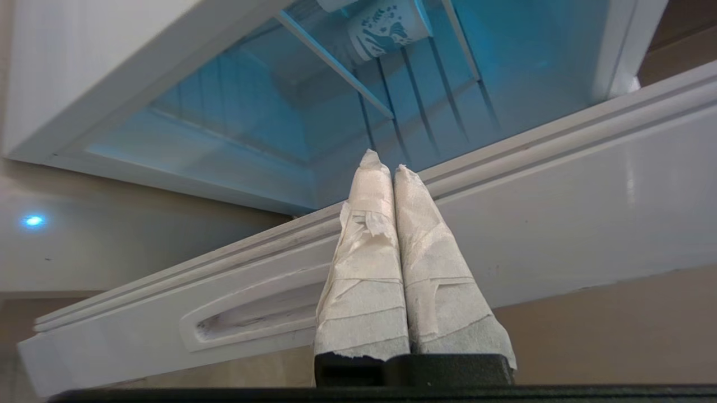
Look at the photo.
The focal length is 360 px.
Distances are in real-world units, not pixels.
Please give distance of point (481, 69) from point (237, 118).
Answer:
29.6 centimetres
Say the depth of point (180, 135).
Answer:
36.1 centimetres
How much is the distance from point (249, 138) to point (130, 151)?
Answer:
15.8 centimetres
